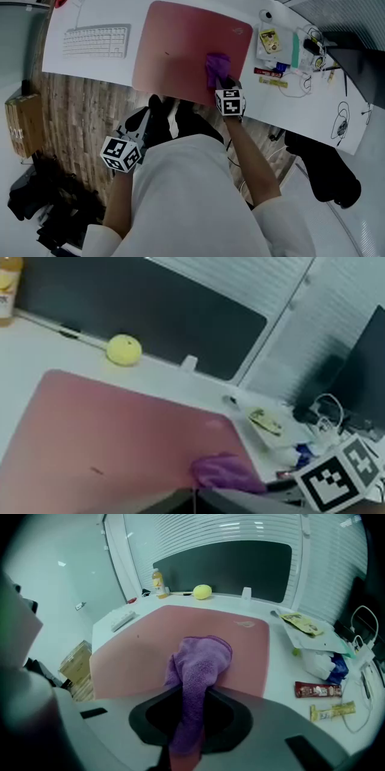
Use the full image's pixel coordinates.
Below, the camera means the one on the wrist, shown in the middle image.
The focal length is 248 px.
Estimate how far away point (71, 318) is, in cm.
59.7
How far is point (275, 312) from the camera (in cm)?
73.9
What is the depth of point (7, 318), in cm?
48.2
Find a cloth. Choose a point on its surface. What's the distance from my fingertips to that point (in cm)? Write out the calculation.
Where the fingertips would meet: pixel (211, 484), depth ~ 11.0 cm
Cloth: pixel (224, 471), depth ~ 39.2 cm
Ahead = object depth - fingertip depth = 39.2 - 11.0 = 28.2 cm
Right of the fingertips ~ 4.2 cm
Down from the fingertips ~ 11.6 cm
Total distance = sqrt(ahead**2 + right**2 + down**2) = sqrt(28.2**2 + 4.2**2 + 11.6**2) = 30.8 cm
